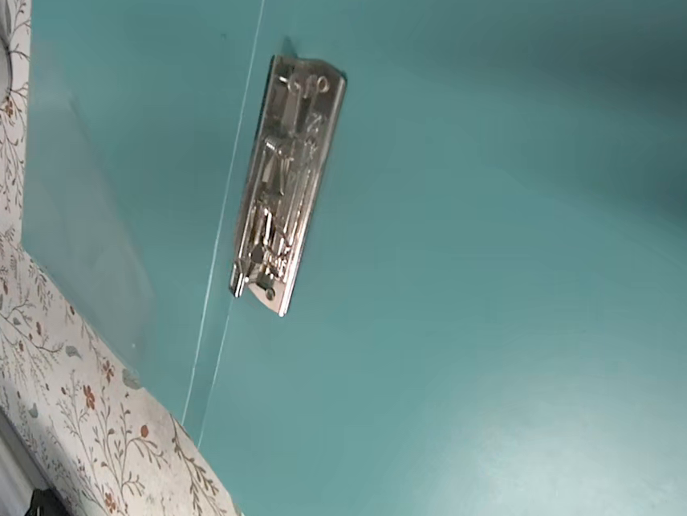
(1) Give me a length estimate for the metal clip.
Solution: Around 0.094 meters.
